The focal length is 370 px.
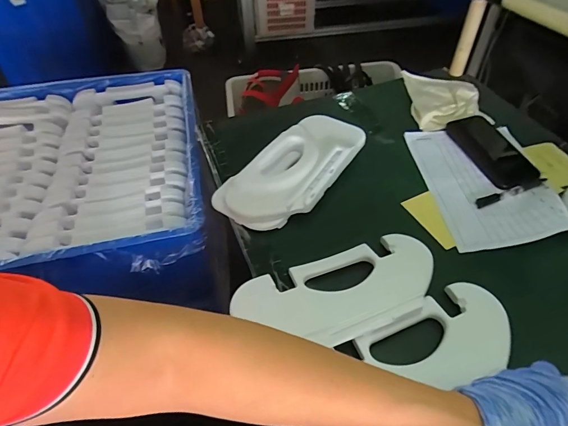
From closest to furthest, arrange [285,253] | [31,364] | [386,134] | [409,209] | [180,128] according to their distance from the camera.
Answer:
1. [31,364]
2. [285,253]
3. [409,209]
4. [386,134]
5. [180,128]

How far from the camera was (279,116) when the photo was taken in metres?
0.715

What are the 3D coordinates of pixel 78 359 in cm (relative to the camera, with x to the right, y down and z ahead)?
(-11.4, 8.1, 20.7)

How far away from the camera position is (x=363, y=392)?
263 mm

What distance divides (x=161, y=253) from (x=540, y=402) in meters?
0.503

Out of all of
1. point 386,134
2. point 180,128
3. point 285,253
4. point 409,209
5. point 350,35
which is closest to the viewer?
point 285,253

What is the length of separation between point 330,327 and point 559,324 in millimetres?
277

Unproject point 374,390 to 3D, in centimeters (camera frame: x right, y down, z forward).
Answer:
(6.4, 12.6, 26.4)

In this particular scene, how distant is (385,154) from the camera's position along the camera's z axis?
0.663 m

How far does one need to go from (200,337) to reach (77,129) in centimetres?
73.5

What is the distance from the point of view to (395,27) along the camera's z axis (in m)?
2.366

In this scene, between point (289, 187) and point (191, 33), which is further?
point (191, 33)

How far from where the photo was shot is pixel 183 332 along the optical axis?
25.6 cm

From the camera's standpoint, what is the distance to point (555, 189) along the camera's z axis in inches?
23.34

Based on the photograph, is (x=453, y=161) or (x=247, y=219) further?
(x=453, y=161)

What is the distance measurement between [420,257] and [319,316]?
16.3 centimetres

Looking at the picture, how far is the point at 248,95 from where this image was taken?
3.474ft

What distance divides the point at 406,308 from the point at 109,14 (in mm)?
2561

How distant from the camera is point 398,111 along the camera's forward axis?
2.403ft

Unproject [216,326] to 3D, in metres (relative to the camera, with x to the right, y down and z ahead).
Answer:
(-0.048, 0.082, 0.267)

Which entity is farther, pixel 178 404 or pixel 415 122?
pixel 415 122

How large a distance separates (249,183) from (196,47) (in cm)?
238.6

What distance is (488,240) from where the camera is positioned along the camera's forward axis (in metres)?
0.527
